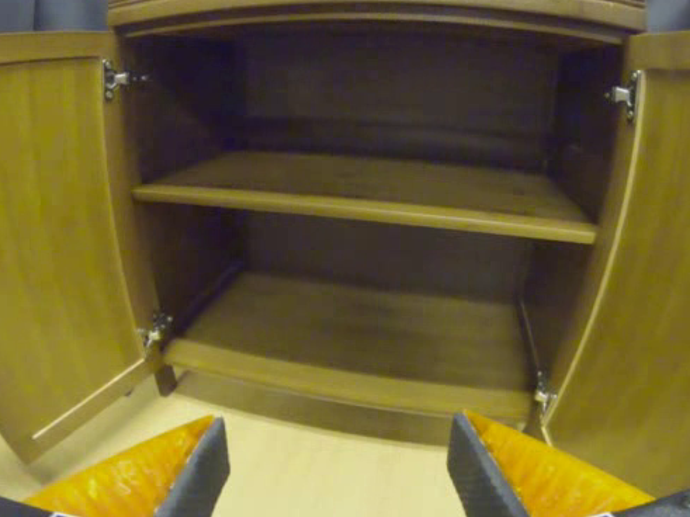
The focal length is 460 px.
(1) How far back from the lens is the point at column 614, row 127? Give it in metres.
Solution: 0.365 m
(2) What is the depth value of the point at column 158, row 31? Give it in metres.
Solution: 0.409 m
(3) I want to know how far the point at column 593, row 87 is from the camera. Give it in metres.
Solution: 0.422 m
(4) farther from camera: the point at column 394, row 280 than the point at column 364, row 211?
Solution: yes
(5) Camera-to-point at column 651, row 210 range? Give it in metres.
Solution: 0.308 m
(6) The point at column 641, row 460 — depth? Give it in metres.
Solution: 0.274 m
